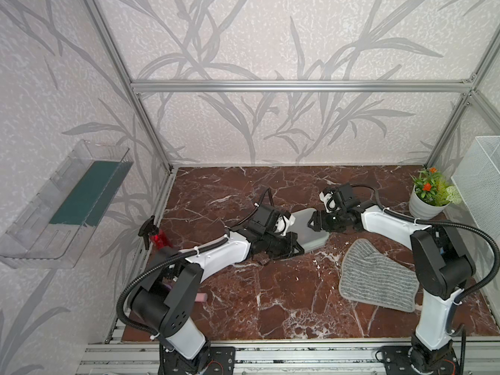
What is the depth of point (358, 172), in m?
1.212
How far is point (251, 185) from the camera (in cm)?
116.5
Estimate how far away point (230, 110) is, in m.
1.054
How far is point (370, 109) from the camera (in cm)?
106.5
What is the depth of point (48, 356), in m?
0.659
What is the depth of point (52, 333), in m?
0.668
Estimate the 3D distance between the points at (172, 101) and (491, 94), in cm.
110.7
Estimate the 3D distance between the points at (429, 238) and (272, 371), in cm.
54.9
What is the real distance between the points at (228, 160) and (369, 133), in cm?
63.1
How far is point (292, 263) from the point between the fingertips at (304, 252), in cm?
10.1
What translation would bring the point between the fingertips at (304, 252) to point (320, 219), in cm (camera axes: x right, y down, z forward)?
5.1, -10.3, 0.3
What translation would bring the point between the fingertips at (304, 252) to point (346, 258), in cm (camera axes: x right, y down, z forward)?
15.1, 4.1, 8.1
